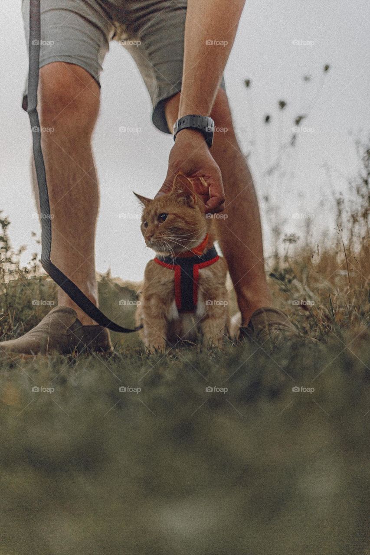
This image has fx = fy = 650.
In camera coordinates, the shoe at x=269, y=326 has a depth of 44 in.
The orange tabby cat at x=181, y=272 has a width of 6 in.
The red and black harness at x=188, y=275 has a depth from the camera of 46 in.
